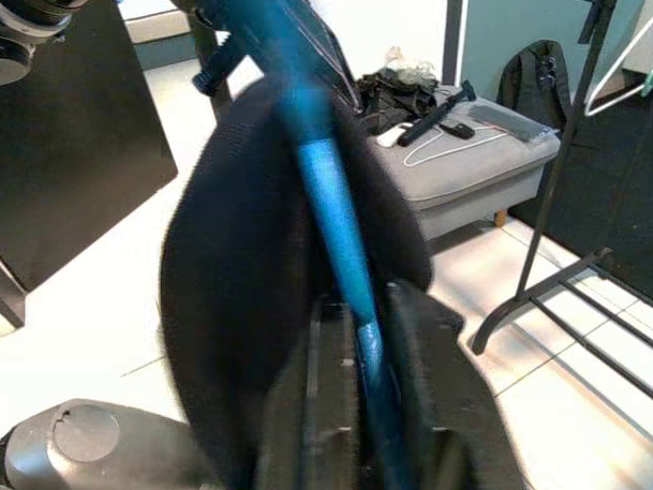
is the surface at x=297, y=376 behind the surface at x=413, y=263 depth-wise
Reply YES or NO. NO
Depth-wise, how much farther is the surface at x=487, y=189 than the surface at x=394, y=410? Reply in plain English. The surface at x=487, y=189 sits 922 mm further back.
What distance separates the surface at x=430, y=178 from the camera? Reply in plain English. Maybe 942 mm.
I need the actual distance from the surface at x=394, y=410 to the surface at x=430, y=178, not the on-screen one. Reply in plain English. About 902 mm, straight-line.
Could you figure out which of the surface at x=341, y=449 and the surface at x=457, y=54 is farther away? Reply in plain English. I'd go with the surface at x=457, y=54.
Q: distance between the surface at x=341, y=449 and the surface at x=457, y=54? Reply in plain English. I get 1318 mm.
